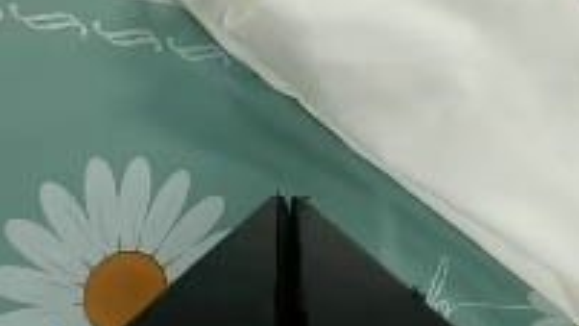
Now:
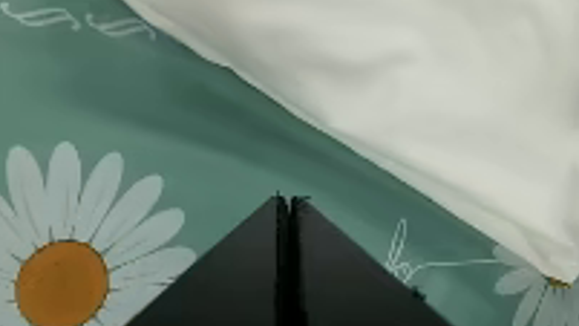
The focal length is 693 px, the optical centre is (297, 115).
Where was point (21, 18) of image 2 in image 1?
[110, 37]
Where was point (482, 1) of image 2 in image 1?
[537, 52]
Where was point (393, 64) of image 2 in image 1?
[447, 107]
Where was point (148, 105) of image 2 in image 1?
[218, 128]
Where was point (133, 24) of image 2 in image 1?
[211, 50]
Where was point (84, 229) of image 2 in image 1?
[150, 241]
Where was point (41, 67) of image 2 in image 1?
[125, 85]
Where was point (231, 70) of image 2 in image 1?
[296, 100]
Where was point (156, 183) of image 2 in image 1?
[218, 204]
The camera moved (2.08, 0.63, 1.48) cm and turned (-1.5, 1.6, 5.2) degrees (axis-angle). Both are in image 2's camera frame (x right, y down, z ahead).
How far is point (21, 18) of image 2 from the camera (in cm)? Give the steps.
Same point in image 1: (110, 37)
Lens distortion: small
Without the rotation = (110, 37) rotated by (1.5, -1.6, -5.2) degrees = (81, 36)
Shift in x = 81 − 21 = 60 px
Pixels from centre = 81 − 297 = -216 px
Depth = (focal length × move right − pixels from centre × move ahead) ÷ shift = (693 × 2.08 − (-216) × 1.48) ÷ 60 = (1441.44 − (-319.68)) ÷ 60 = 1761.12 ÷ 60 = 29.4 cm
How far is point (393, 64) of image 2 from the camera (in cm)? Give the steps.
Same point in image 1: (447, 107)
Lens distortion: small
Without the rotation = (447, 107) rotated by (1.5, -1.6, -5.2) degrees = (425, 76)
Shift in x = 425 − 393 = 32 px
Pixels from centre = 425 − 297 = 128 px
Depth = (focal length × move right − pixels from centre × move ahead) ÷ shift = (693 × 2.08 − 128 × 1.48) ÷ 32 = (1441.44 − 189.44) ÷ 32 = 1252 ÷ 32 = 39.1 cm
